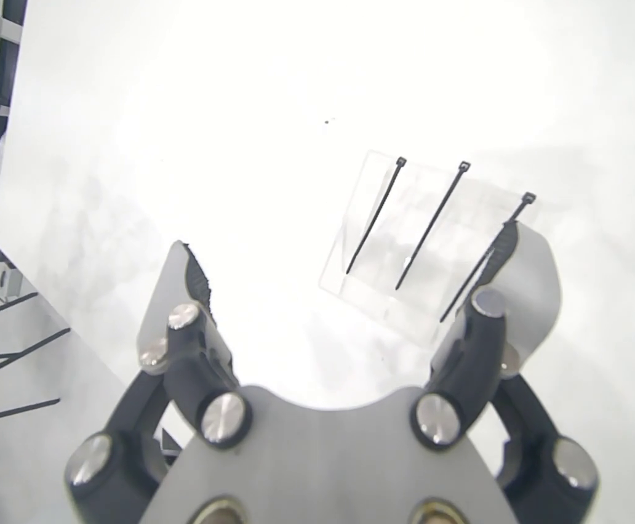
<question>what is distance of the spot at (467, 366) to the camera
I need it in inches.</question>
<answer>2.5 inches</answer>
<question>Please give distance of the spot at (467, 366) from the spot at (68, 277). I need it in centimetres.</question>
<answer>51.2 centimetres</answer>
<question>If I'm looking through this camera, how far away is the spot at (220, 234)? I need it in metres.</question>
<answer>0.271 metres</answer>
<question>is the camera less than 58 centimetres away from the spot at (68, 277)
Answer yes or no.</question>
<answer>Yes</answer>
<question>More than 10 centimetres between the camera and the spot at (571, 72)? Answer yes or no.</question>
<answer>Yes</answer>
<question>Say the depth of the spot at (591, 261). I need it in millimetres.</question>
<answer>142 millimetres</answer>
